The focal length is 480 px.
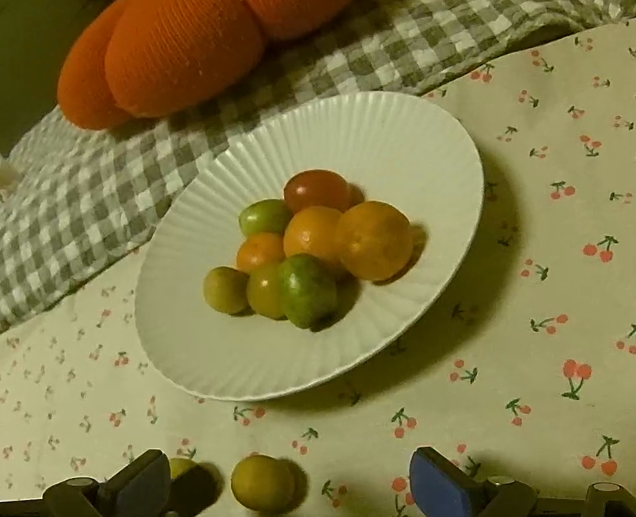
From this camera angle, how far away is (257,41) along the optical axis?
337 millimetres

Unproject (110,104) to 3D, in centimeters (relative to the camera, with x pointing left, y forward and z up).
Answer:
(17.0, 36.8, 13.6)

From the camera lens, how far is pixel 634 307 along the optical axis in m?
0.178

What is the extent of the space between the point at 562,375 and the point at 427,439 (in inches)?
2.50

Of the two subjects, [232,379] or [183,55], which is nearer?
[232,379]

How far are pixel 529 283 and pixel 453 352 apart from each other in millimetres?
50

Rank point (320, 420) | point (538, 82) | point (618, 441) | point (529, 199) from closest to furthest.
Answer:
point (618, 441), point (320, 420), point (529, 199), point (538, 82)

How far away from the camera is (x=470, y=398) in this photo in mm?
190

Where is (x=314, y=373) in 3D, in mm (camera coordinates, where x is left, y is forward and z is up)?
(1, 192, -47)

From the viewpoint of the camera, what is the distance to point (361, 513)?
0.181 m

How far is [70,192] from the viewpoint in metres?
0.420

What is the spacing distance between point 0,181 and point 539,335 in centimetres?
67.5

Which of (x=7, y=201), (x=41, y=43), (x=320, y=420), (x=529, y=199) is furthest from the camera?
(x=41, y=43)

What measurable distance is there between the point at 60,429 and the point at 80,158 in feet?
0.893

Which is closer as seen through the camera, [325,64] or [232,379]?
[232,379]

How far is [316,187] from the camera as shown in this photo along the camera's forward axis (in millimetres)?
273

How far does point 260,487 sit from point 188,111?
315 mm

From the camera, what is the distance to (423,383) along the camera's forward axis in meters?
0.205

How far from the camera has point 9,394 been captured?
39.0 cm

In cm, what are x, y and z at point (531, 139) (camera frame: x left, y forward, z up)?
(-12.9, 27.0, 7.6)

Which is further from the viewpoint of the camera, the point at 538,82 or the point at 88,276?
the point at 88,276

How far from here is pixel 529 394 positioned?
0.587 ft

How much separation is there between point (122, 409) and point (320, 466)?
16.0 cm
